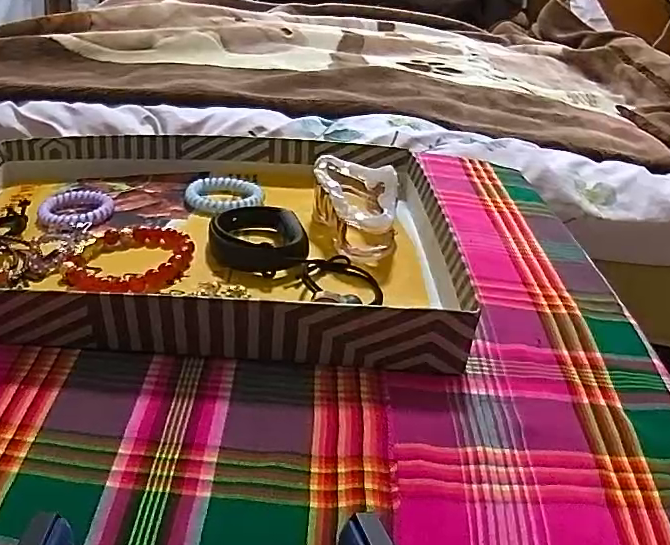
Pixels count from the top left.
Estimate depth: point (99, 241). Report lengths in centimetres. 34.9 centimetres
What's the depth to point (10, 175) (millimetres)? 447 millimetres
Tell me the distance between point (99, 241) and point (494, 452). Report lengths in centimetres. 25.0 centimetres
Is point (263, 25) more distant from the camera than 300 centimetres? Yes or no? no
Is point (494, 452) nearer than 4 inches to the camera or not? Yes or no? no
